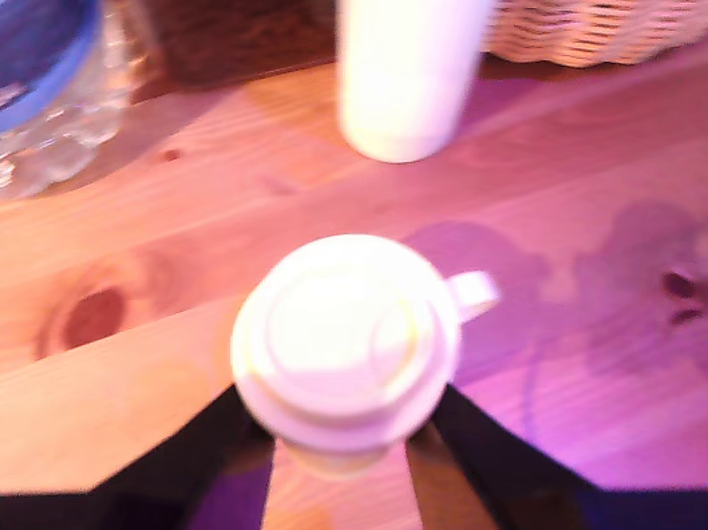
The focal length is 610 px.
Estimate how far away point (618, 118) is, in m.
0.357
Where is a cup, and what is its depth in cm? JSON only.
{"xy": [344, 339], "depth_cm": 9.2}
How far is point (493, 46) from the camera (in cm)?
34.8
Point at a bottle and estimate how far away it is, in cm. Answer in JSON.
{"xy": [6, 58], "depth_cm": 25.8}
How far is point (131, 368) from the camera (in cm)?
31.9
